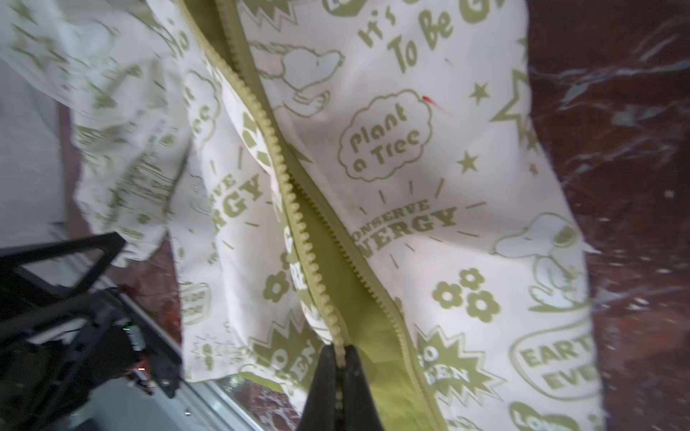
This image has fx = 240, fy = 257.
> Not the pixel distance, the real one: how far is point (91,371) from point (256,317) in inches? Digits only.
12.9
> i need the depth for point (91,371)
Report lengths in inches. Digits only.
11.6
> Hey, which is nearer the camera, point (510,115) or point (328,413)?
point (328,413)
